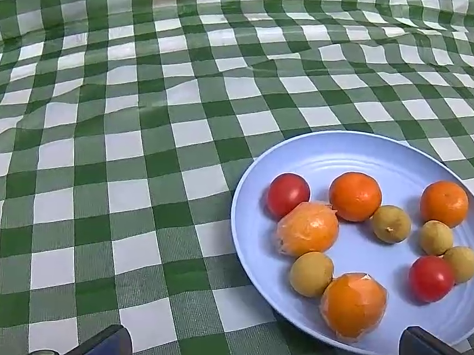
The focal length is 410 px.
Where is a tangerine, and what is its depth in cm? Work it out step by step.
Location: (355, 194)
Opposite edges: (341, 175), (370, 217)
Apparent size = √((370 − 341)² + (217 − 175)²) = 51 px
Actual size ≈ 3.7 cm
Depth = focal length × actual size / apparent size = 410 × 3.7 / 51 = 29.7 cm
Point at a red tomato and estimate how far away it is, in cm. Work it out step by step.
Location: (290, 189)
Opposite edges: (266, 205), (304, 180)
Apparent size = √((304 − 266)² + (205 − 180)²) = 45 px
Actual size ≈ 3.3 cm
Depth = focal length × actual size / apparent size = 410 × 3.3 / 45 = 30.1 cm
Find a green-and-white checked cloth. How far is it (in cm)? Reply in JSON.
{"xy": [117, 31], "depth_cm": 47.1}
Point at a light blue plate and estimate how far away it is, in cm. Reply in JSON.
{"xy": [321, 156], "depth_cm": 33.8}
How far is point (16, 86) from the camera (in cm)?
38.7
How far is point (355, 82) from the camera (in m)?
0.438
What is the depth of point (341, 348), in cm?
22.3
